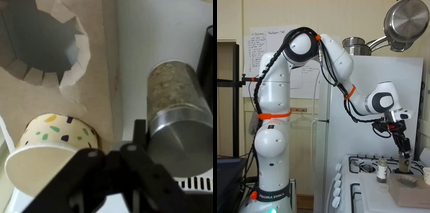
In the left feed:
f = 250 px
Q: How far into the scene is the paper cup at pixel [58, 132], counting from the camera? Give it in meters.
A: Somewhere near 0.226 meters.
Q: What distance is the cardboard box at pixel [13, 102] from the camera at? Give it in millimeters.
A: Roughly 246 millimeters.
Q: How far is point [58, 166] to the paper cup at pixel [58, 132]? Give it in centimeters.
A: Roughly 3.2 centimeters.
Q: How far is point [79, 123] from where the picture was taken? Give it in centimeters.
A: Roughly 24.4 centimeters.
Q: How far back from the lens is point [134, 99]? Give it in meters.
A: Roughly 0.316 meters from the viewpoint.
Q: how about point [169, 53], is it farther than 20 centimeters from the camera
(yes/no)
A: yes
